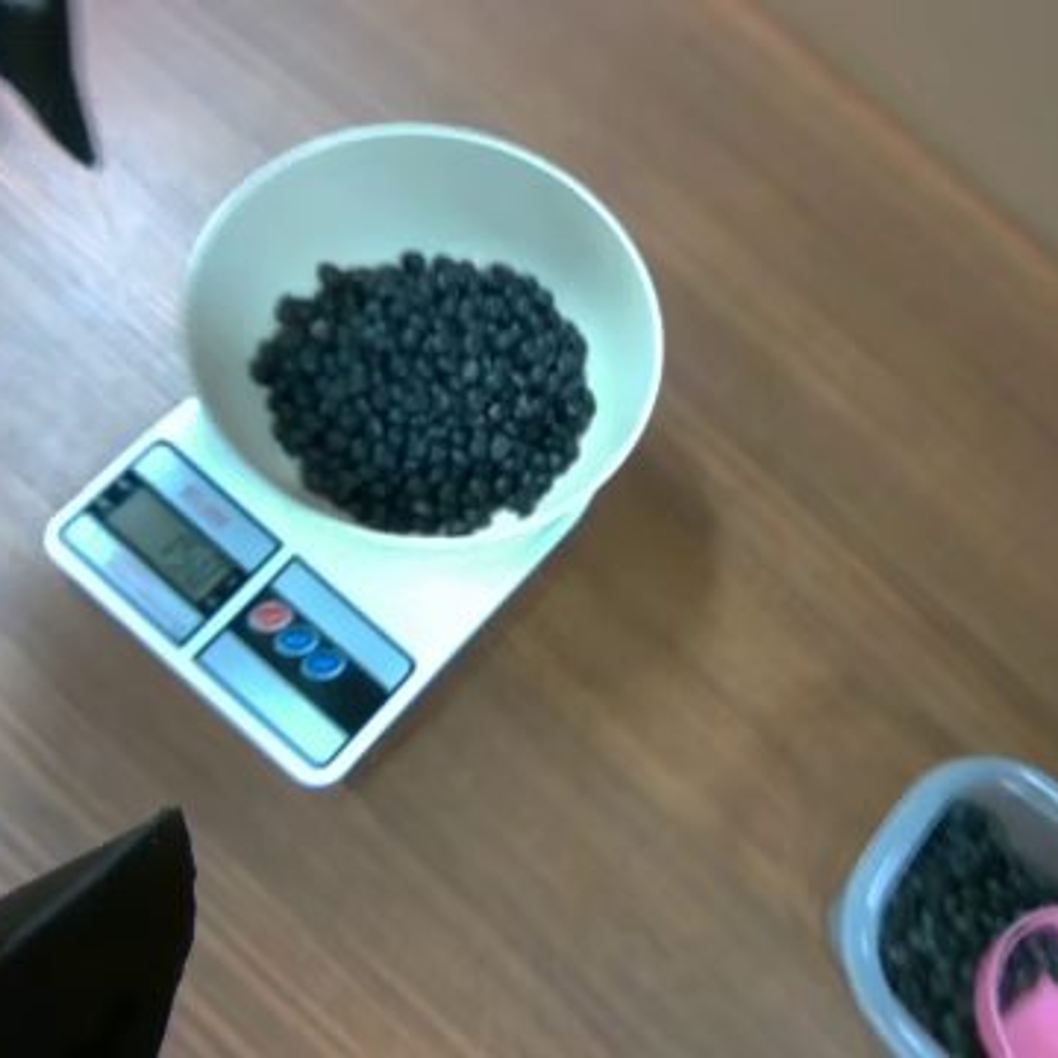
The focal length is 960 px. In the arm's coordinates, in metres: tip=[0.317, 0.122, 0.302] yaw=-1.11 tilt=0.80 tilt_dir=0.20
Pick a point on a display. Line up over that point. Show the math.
Display: at (154, 530)
Spot straight below the gripper: (461, 863)
Error right in the picture ≈ -0.130 m
Error up in the picture ≈ 0.124 m
Picture right, in the arm's axes = (cos(yaw), sin(yaw)) = (cos(-1.11), sin(-1.11)) = (0.445, -0.896)
Picture up, in the arm's axes = (-sin(yaw), cos(yaw)) = (0.896, 0.445)
Move = error right · picture right + error up · picture up = -0.130 · (0.445, -0.896) + 0.124 · (0.896, 0.445) = (0.053, 0.172) m
Goal = tip + move = (0.317, 0.122) + (0.053, 0.172) = (0.370, 0.294) m
Length of the move = √(0.053² + 0.172²) = 0.180 m
Lined up before moving (within 0.02 m)? 0.180 ≥ 0.02, so no
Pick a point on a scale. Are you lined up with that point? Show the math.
Scale: at (304, 621)
Spot straight below the gripper: (461, 863)
Error right in the picture ≈ -0.068 m
Error up in the picture ≈ 0.090 m
Picture right, in the arm's axes = (cos(yaw), sin(yaw)) = (cos(-1.11), sin(-1.11)) = (0.445, -0.896)
Picture up, in the arm's axes = (-sin(yaw), cos(yaw)) = (0.896, 0.445)
Move = error right · picture right + error up · picture up = -0.068 · (0.445, -0.896) + 0.090 · (0.896, 0.445) = (0.050, 0.101) m
Goal = tip + move = (0.317, 0.122) + (0.050, 0.101) = (0.367, 0.223) m
Length of the move = √(0.050² + 0.101²) = 0.113 m
Lined up (within 0.02 m)? 0.113 ≥ 0.02, so no
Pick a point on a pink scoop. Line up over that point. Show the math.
Pink scoop: at (1050, 1012)
Spot straight below the gripper: (461, 863)
Error right in the picture ≈ 0.238 m
Error up in the picture ≈ -0.057 m
Picture right, in the arm's axes = (cos(yaw), sin(yaw)) = (cos(-1.11), sin(-1.11)) = (0.445, -0.896)
Picture up, in the arm's axes = (-sin(yaw), cos(yaw)) = (0.896, 0.445)
Move = error right · picture right + error up · picture up = 0.238 · (0.445, -0.896) + (-0.057) · (0.896, 0.445) = (0.055, -0.239) m
Goal = tip + move = (0.317, 0.122) + (0.055, -0.239) = (0.372, -0.117) m
Length of the move = √(0.055² + (-0.239)²) = 0.245 m
Lined up before moving (within 0.02 m)? 0.245 ≥ 0.02, so no
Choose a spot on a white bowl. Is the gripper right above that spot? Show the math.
White bowl: at (377, 192)
Spot straight below the gripper: (461, 863)
Error right in the picture ≈ -0.056 m
Error up in the picture ≈ 0.250 m
Picture right, in the arm's axes = (cos(yaw), sin(yaw)) = (cos(-1.11), sin(-1.11)) = (0.445, -0.896)
Picture up, in the arm's axes = (-sin(yaw), cos(yaw)) = (0.896, 0.445)
Move = error right · picture right + error up · picture up = -0.056 · (0.445, -0.896) + 0.250 · (0.896, 0.445) = (0.199, 0.161) m
Goal = tip + move = (0.317, 0.122) + (0.199, 0.161) = (0.516, 0.283) m
Length of the move = √(0.199² + 0.161²) = 0.256 m
Lined up (within 0.02 m)? 0.256 ≥ 0.02, so no
